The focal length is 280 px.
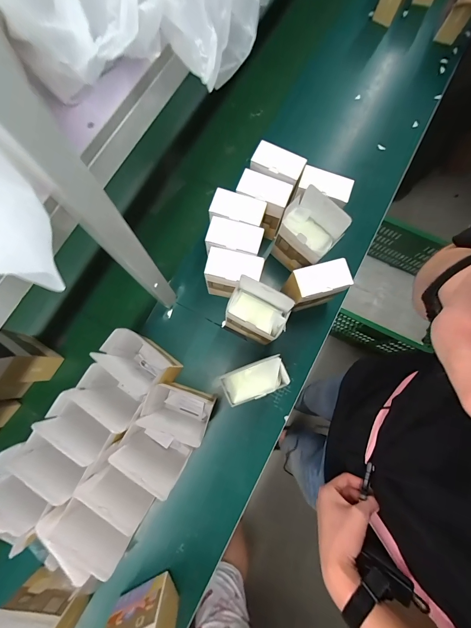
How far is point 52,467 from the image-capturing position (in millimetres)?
500

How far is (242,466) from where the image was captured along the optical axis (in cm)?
69.2

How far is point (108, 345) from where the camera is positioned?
0.549 m

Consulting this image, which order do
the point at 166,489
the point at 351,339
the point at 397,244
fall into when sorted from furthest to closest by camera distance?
1. the point at 351,339
2. the point at 397,244
3. the point at 166,489

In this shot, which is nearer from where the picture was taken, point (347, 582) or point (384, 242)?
point (347, 582)

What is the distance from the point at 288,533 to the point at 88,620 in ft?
4.672

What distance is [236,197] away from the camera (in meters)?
0.639

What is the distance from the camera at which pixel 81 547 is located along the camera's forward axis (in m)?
0.448

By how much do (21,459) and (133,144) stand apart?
2.443ft

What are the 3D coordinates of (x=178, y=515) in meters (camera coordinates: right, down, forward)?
(-0.132, 0.469, 0.649)

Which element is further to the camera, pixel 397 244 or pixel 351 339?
pixel 351 339

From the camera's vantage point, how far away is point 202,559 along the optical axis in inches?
24.53

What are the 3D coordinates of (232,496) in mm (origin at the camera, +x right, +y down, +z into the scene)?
(-8, 440, 674)

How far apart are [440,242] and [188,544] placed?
52.84 inches

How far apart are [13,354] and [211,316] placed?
432 mm

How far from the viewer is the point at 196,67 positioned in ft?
1.146

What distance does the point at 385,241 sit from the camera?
131.3cm

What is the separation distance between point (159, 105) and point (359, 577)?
3.071ft

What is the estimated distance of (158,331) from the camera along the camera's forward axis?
756 mm

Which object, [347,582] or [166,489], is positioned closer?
[347,582]

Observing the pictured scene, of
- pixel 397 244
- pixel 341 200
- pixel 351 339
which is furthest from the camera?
pixel 351 339

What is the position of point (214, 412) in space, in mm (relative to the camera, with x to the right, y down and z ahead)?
(-52, 249, 709)

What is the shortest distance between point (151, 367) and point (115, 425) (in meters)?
0.220
